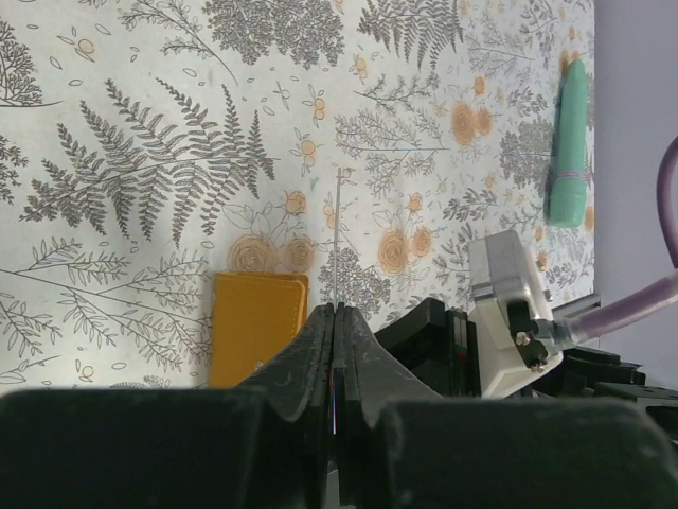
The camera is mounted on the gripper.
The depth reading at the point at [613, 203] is 28.8 in.
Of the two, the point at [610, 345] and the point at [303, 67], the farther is the point at [610, 345].
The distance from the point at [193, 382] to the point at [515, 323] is 8.2 in.
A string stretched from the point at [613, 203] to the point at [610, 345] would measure 9.4 in.
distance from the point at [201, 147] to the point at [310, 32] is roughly 5.2 in
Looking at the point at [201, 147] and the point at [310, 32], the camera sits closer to the point at [201, 147].
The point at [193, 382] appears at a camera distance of 11.6 in.
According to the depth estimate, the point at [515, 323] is 7.3 in from the camera.
